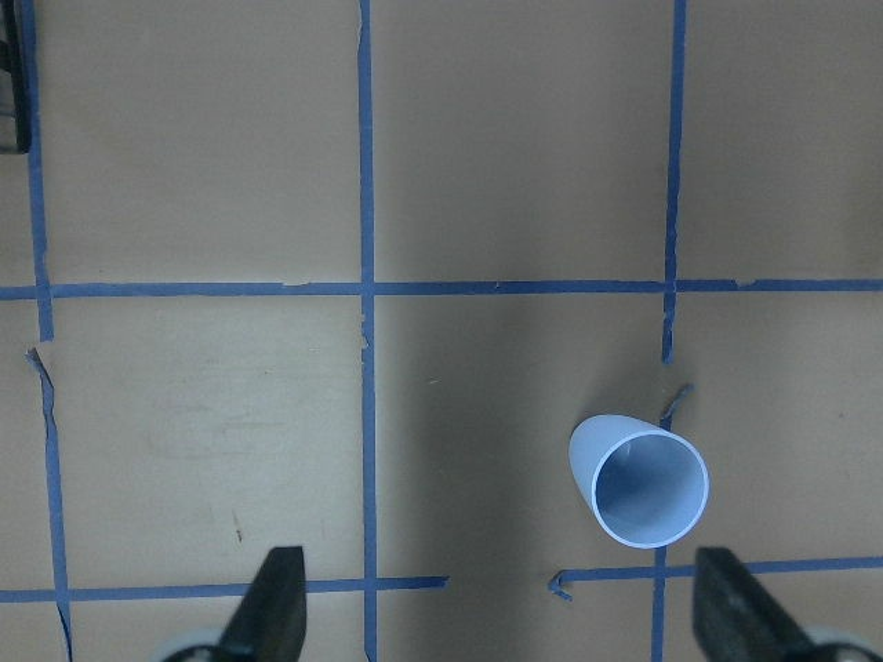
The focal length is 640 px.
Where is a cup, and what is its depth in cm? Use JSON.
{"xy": [642, 476], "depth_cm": 49.9}
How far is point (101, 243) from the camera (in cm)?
47.9
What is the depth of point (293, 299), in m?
0.494
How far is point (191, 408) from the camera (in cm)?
49.6
